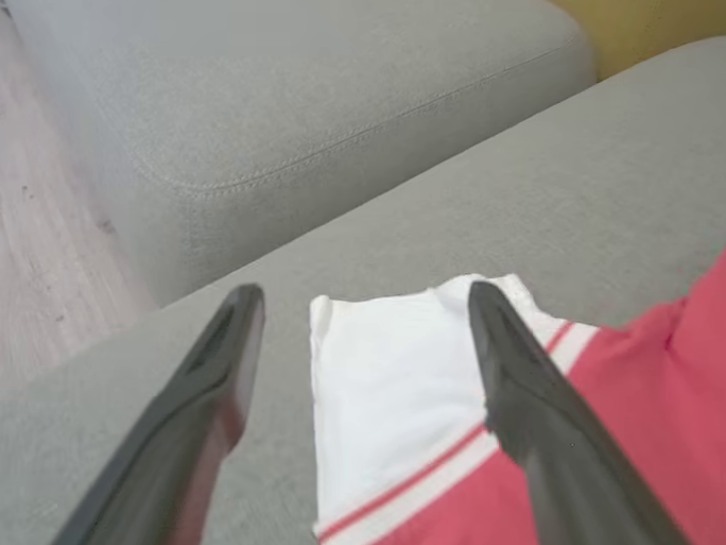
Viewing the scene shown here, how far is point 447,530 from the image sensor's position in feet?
0.663

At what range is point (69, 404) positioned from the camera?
27.1 centimetres

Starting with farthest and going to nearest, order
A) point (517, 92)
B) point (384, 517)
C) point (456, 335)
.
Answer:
1. point (517, 92)
2. point (456, 335)
3. point (384, 517)

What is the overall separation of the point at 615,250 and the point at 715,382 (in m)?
0.097

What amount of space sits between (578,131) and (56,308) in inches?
28.84

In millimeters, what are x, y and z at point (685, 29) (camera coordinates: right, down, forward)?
(393, -297, 613)

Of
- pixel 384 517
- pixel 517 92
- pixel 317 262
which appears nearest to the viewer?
pixel 384 517

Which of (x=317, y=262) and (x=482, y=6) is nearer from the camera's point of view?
(x=317, y=262)

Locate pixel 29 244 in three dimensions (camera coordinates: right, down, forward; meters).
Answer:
(-0.550, -0.046, 0.842)

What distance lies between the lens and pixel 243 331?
0.297 feet

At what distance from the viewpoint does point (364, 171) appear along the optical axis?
0.474m

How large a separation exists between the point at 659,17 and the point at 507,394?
0.685 metres

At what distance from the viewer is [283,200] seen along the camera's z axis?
1.451ft

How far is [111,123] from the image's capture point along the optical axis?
0.490 m

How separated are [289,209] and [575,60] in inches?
15.28

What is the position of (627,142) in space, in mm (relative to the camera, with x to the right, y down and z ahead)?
(196, -96, 379)

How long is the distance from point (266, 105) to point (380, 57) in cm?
12.8

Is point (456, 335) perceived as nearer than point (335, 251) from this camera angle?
Yes

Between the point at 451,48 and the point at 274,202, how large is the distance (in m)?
0.251

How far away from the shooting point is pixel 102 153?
1.678 ft

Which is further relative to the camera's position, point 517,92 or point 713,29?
point 713,29

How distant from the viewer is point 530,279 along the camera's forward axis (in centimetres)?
28.9

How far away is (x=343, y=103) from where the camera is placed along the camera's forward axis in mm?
471
